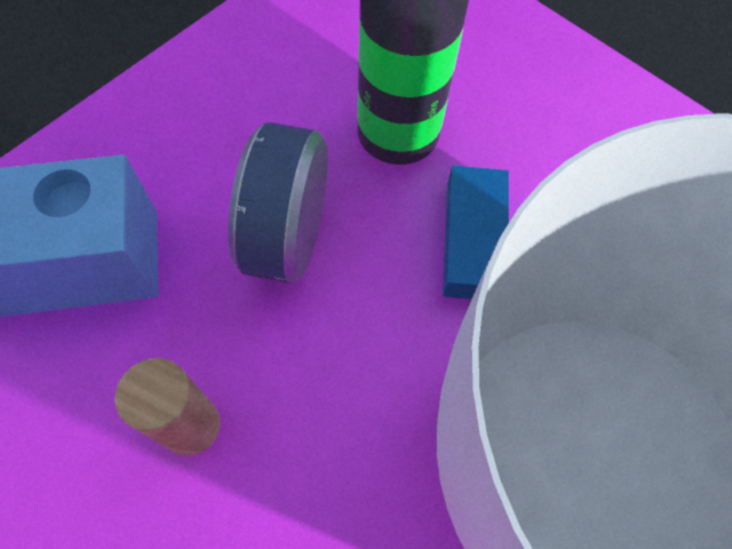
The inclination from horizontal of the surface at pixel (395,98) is 90°.
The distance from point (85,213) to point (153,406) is 0.114 m.
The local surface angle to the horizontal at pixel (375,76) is 90°.
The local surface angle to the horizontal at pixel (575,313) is 78°.
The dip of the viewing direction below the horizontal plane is 66°.
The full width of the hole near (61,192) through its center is 0.029 m.
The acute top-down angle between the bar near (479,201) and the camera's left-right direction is 85°.
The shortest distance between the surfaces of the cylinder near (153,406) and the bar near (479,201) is 0.144 m.
